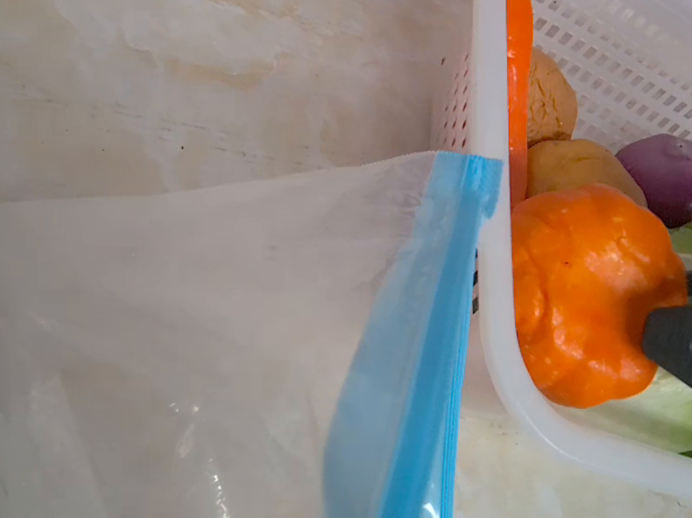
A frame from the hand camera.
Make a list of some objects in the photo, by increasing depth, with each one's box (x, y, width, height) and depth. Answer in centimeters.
brown potato: [527, 139, 119, 67], 32.0 cm
brown potato: [527, 48, 51, 98], 33.4 cm

